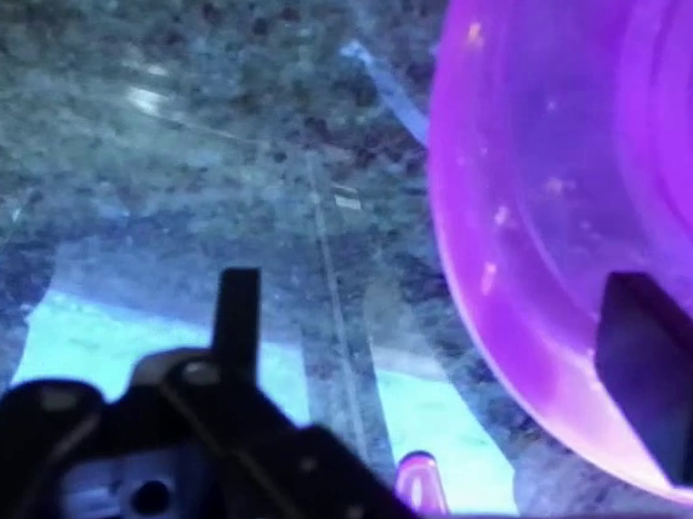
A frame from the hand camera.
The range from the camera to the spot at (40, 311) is 22 centimeters.
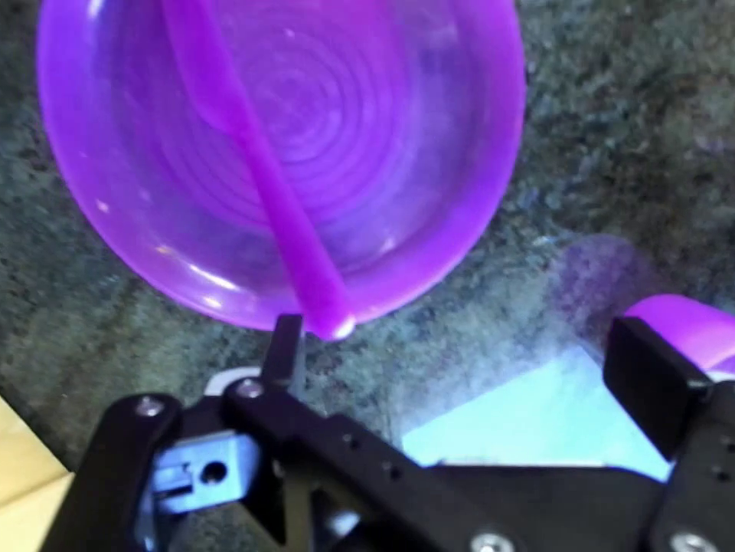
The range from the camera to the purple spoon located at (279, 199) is 23 centimeters.
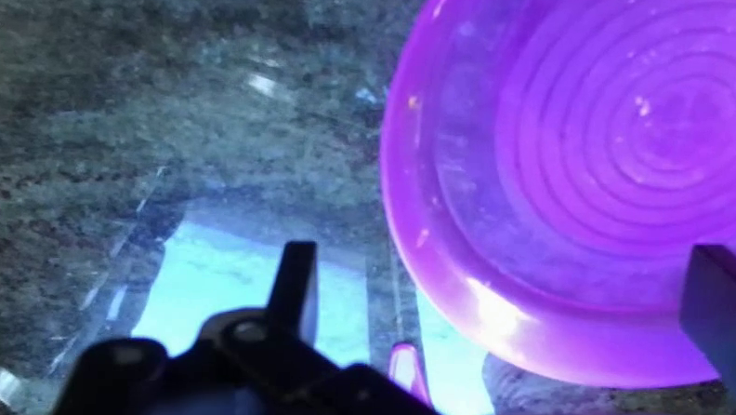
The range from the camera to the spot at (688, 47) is 19 centimeters.
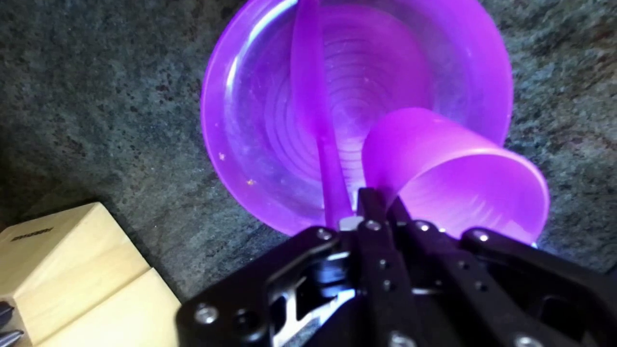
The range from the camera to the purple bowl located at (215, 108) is 22 centimeters.
